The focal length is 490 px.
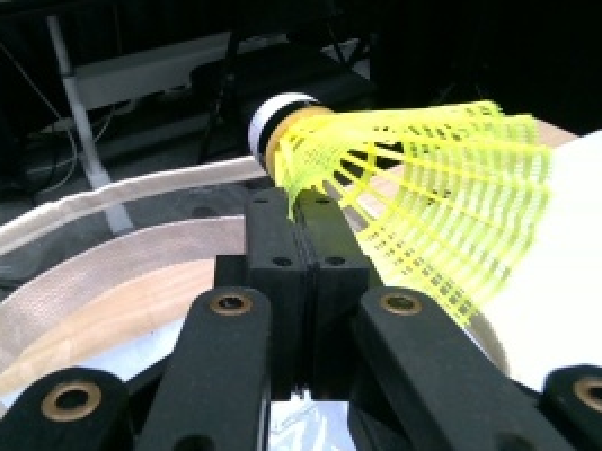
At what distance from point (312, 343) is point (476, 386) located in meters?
0.033

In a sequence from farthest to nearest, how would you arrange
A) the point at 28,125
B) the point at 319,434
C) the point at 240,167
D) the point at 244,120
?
the point at 28,125 > the point at 244,120 > the point at 319,434 > the point at 240,167

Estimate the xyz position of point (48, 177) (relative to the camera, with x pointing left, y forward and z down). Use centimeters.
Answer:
(91.9, 170.0, -17.7)

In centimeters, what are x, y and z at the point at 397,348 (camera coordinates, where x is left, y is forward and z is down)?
(-1.3, 6.7, 1.6)

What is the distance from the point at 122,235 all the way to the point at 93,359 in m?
0.185

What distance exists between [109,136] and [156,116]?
0.235 meters

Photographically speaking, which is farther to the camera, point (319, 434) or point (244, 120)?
point (244, 120)

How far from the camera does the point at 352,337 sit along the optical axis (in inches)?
3.32

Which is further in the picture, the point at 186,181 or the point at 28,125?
the point at 28,125

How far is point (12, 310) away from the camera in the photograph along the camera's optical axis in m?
0.208

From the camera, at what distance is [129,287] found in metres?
0.437

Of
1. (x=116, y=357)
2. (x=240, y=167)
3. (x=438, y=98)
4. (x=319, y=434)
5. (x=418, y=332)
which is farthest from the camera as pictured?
(x=438, y=98)

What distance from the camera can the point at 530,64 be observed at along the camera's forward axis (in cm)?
134.1

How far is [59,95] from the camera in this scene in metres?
1.764

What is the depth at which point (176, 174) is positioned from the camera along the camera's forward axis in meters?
0.214

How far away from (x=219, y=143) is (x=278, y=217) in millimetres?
1646

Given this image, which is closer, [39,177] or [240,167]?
[240,167]

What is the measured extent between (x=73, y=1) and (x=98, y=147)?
1095 mm

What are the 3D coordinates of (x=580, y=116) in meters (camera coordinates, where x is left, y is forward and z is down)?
(-0.674, 1.252, -0.265)

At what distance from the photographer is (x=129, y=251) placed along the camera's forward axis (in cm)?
24.4

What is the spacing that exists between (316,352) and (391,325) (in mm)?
20

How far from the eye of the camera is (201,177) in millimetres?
216

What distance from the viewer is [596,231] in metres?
0.491
